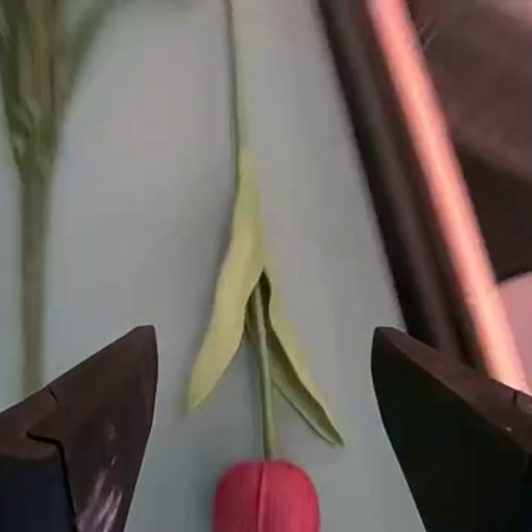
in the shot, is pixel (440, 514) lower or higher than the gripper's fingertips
lower
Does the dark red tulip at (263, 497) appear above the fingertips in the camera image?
no
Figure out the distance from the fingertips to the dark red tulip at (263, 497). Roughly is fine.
3 inches
